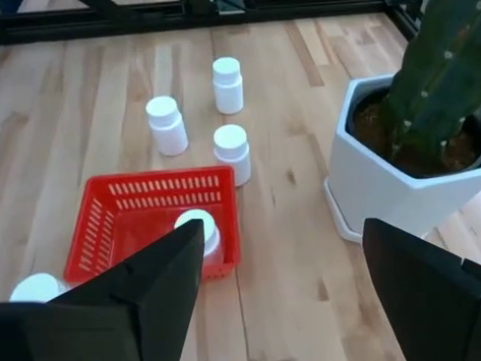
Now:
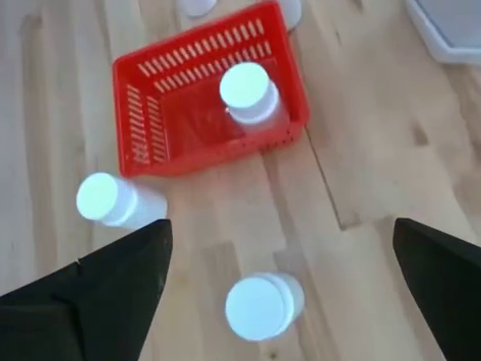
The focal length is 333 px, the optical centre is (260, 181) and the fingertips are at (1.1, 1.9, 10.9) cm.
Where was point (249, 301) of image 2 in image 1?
out of view
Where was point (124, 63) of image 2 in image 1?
[97, 181]
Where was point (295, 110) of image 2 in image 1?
[230, 252]
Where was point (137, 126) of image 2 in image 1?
[91, 236]
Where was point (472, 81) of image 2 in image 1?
[363, 257]
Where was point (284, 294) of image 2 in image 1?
out of view
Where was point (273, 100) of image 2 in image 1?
[215, 240]
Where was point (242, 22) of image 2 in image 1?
[203, 175]
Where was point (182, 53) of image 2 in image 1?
[149, 185]
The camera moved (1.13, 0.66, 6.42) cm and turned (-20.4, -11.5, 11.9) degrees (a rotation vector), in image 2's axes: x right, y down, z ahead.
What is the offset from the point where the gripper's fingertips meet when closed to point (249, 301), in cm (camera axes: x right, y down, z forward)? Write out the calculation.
Match in image 1: out of view, so can't triangulate
Depth by eye ≈ 19.7 cm
Right of the camera = (x - centre x) × depth / focal length = (249 - 260) × 19.7 / 333 = -0.7 cm
Down from the camera = (y - centre y) × depth / focal length = (301 - 181) × 19.7 / 333 = 7.1 cm
Offset = (right, down, depth) - fingertips = (-0.7, 7.1, 19.7) - (1.1, 1.9, 10.9) = (-1.8, 5.2, 8.8) cm
Would closing now pinch that exact spot? no
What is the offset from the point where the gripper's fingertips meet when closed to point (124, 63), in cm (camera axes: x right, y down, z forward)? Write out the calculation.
Match in image 1: (97, 181)
Lens distortion: small
Without the rotation = (97, 181) rotated by (20.4, 11.5, -11.9) degrees = (159, 89)
Disparity in x = 159 - 124 = 35 px
Pixels from centre = 159 - 260 = -101 px
Depth = (focal length × move right - pixels from centre × move ahead) / disparity = (333 × 1.13 - (-101) × 6.42) / 35 = (376.29 - (-648.42)) / 35 = 1024.71 / 35 = 29.3 cm
Right of the camera = (x - centre x) × depth / focal length = (124 - 260) × 29.3 / 333 = -12.0 cm
Down from the camera = (y - centre y) × depth / focal length = (63 - 181) × 29.3 / 333 = -10.4 cm
Offset = (right, down, depth) - fingertips = (-12.0, -10.4, 29.3) - (1.1, 1.9, 10.9) = (-13.1, -12.3, 18.4) cm
Would closing now pinch that exact spot? no
